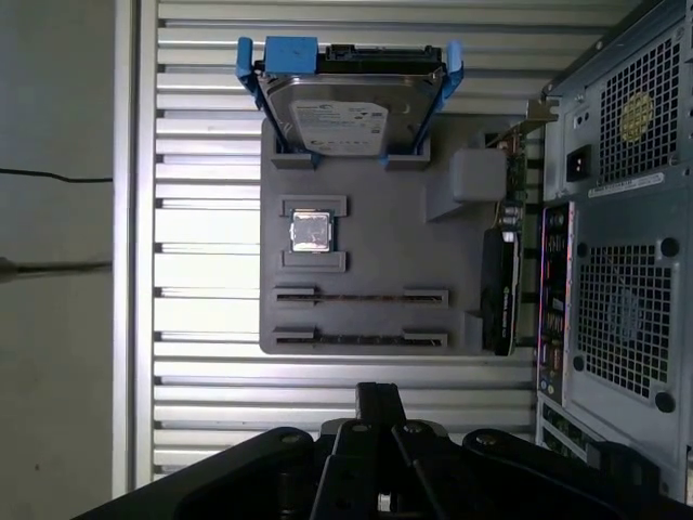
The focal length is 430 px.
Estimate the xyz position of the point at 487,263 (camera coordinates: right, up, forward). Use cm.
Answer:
(10.9, 0.1, 33.1)

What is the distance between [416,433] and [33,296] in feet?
4.561

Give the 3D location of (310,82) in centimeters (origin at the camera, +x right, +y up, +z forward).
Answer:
(-2.0, 9.7, 22.7)

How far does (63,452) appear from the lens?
3.900ft

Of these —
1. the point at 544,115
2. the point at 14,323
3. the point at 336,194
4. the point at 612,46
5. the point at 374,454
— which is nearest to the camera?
the point at 374,454

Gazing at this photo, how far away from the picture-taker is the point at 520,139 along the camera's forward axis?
11.50 inches

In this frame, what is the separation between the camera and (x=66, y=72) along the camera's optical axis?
1182mm

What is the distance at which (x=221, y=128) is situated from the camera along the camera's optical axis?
377 millimetres

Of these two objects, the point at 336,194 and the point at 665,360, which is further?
the point at 336,194

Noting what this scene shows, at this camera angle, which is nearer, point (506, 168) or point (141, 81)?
point (506, 168)

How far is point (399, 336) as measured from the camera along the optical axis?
0.369m

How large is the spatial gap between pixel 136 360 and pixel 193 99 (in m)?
0.238

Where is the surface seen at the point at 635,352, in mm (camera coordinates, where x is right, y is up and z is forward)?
(169, -52, 249)

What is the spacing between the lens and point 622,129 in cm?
28.7

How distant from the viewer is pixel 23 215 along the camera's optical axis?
1.188 metres

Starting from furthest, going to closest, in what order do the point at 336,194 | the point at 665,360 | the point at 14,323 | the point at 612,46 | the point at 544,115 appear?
the point at 14,323, the point at 336,194, the point at 612,46, the point at 544,115, the point at 665,360

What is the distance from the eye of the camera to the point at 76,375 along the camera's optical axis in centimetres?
117.7

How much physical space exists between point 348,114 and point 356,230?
12.0 cm

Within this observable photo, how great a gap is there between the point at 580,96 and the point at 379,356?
0.881ft

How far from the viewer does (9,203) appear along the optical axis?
1188 millimetres

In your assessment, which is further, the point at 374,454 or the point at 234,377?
the point at 234,377

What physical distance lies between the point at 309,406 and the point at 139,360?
157 mm

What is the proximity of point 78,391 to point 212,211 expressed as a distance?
1094 millimetres
